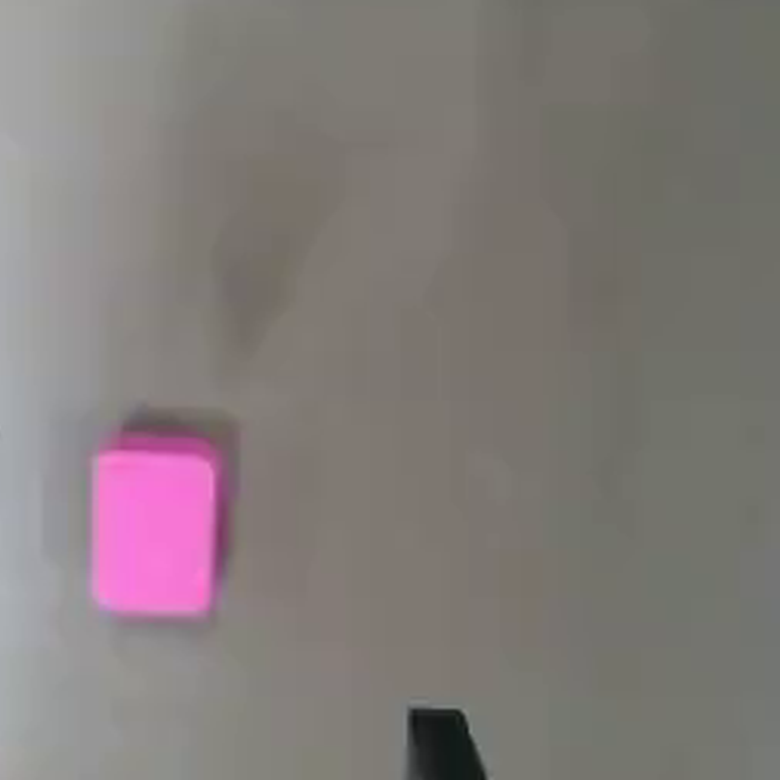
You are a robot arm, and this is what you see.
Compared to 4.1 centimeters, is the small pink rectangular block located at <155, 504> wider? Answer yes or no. No
